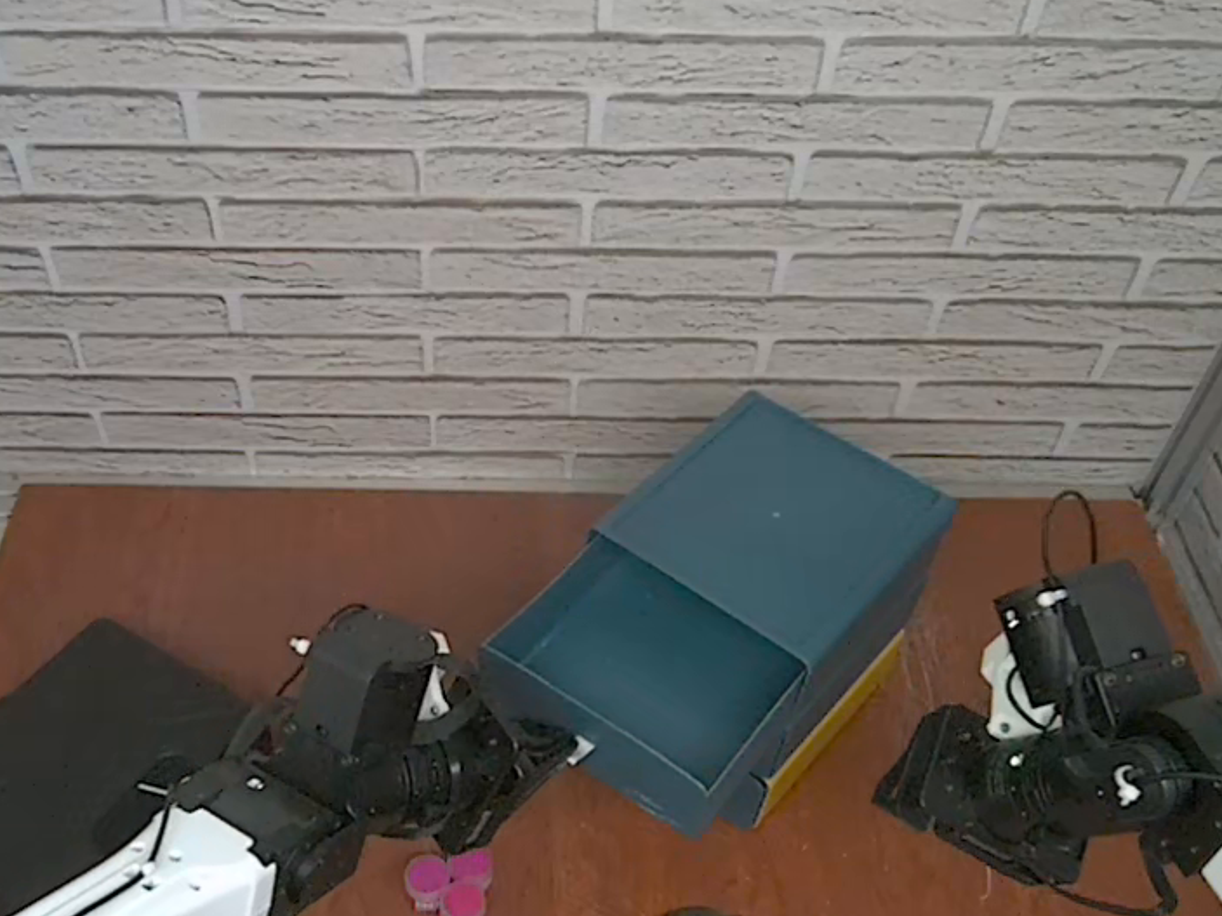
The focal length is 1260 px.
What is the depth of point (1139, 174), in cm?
101.0
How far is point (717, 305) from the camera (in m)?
1.113
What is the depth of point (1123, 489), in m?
1.273
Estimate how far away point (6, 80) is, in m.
0.953
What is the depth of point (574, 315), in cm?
112.4
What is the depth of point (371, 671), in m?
0.630
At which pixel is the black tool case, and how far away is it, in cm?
(32, 713), 101.3 cm
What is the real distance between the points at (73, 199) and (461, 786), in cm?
62.9
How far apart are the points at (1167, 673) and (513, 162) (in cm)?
64.9
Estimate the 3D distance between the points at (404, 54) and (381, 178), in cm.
10.7
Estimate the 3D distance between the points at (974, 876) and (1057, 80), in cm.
60.8
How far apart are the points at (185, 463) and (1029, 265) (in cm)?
80.4
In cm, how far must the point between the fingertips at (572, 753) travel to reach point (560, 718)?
2.5
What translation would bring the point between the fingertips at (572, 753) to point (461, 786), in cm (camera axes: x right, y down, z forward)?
-7.0, 0.8, -9.8
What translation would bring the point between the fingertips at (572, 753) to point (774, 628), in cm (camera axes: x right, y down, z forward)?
13.5, -8.2, 1.6
